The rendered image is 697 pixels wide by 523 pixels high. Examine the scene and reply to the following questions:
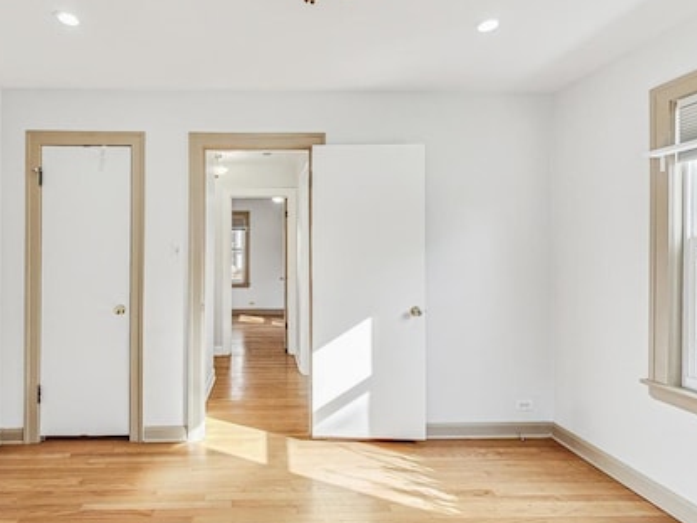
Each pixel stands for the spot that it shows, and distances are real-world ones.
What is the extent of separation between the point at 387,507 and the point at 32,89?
10.9ft

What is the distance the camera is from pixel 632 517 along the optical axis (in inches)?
99.6

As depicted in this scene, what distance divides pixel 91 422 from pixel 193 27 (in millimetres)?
2541

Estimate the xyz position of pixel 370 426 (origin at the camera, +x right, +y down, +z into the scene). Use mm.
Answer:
(125, 1100, 3273)

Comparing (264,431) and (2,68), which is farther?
(264,431)

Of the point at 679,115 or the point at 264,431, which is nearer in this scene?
the point at 679,115

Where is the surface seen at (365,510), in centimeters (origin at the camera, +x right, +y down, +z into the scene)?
(7, 122, 240)

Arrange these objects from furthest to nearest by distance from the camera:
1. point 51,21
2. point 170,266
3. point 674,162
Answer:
1. point 170,266
2. point 674,162
3. point 51,21

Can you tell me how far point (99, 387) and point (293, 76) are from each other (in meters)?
2.39

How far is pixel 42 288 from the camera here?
9.73ft

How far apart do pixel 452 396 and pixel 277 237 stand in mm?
7059

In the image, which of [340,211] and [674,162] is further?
[340,211]

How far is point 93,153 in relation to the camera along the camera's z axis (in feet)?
9.92

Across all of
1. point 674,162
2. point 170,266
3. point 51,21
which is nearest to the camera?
point 51,21

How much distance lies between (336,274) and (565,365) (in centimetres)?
164

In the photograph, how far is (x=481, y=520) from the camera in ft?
7.86

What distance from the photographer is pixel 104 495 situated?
7.81ft

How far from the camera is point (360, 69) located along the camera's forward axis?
9.56 ft

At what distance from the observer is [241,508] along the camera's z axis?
92.1 inches

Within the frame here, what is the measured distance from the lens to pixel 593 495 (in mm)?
2727

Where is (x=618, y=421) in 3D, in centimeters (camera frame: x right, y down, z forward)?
(150, 91, 297)

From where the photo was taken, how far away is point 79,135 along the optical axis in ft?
9.85

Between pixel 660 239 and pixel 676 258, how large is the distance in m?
0.11
